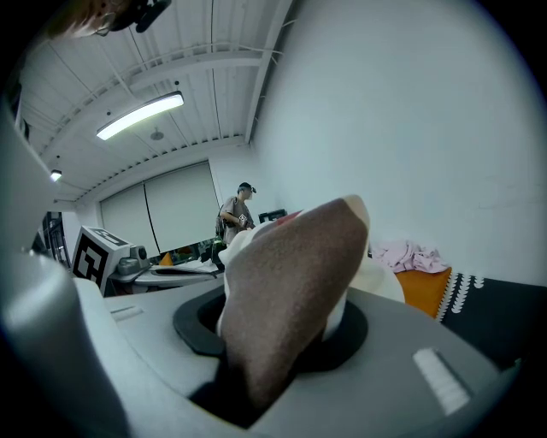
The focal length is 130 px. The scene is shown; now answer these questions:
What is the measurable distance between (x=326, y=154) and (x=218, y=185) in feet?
7.89

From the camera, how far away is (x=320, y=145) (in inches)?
37.95

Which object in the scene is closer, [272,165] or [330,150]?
[330,150]

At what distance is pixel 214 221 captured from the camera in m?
2.83

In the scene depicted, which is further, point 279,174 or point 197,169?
point 197,169

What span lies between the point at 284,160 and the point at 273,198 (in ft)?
2.84

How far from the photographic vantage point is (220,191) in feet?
8.83

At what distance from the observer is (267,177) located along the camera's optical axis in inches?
96.00

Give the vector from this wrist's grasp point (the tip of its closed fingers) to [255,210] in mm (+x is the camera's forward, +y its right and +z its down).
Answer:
(2727, -388, -184)

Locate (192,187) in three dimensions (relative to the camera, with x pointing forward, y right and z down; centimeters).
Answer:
(269.8, -189.5, -67.8)

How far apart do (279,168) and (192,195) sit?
215.1cm

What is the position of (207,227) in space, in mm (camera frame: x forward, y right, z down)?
(2795, -1541, 260)

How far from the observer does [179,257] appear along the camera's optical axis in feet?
9.67

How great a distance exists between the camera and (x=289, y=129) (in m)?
1.30

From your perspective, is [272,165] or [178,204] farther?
[178,204]

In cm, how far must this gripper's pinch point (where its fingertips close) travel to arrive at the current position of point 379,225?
85.0

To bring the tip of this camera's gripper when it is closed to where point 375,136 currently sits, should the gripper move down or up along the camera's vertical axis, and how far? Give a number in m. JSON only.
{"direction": "up", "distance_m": 0.480}

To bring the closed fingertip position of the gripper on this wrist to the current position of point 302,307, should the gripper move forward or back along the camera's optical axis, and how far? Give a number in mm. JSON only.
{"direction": "back", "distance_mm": 54}

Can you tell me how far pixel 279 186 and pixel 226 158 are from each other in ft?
5.13

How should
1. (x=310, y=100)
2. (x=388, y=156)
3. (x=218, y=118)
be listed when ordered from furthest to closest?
(x=218, y=118)
(x=310, y=100)
(x=388, y=156)

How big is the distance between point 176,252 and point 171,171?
2093mm

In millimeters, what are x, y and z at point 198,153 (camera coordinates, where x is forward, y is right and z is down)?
(2542, -1716, -1445)

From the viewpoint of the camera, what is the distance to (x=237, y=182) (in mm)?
2754

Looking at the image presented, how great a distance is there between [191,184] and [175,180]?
44.9cm

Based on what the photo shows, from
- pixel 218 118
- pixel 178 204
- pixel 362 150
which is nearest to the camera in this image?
pixel 362 150

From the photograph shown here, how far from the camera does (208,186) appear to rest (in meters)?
2.78

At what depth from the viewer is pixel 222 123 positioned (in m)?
2.12
